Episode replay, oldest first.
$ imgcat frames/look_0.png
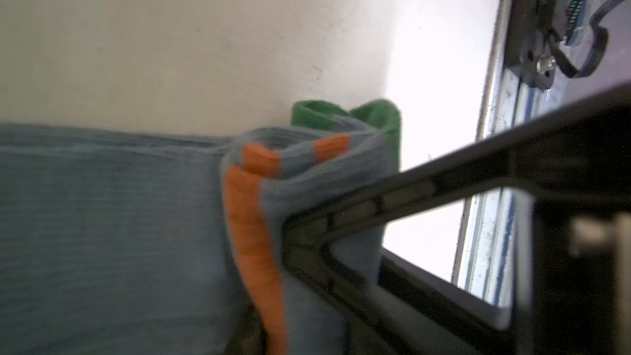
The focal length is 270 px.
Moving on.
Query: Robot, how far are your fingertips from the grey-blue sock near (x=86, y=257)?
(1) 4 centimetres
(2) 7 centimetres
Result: (2) 7 centimetres
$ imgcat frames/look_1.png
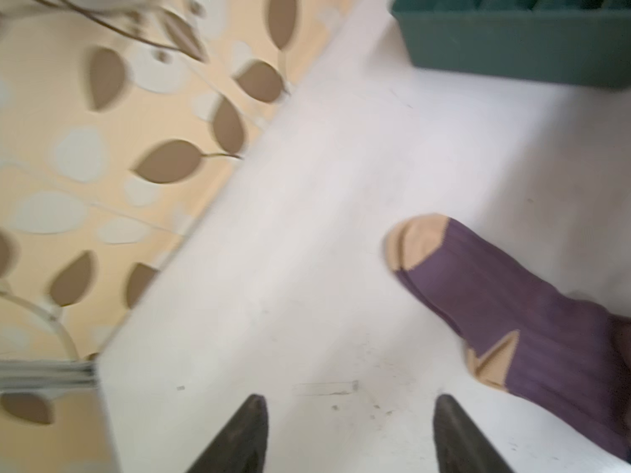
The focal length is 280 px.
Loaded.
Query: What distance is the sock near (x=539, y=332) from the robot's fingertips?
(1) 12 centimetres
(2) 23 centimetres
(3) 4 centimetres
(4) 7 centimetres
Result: (2) 23 centimetres
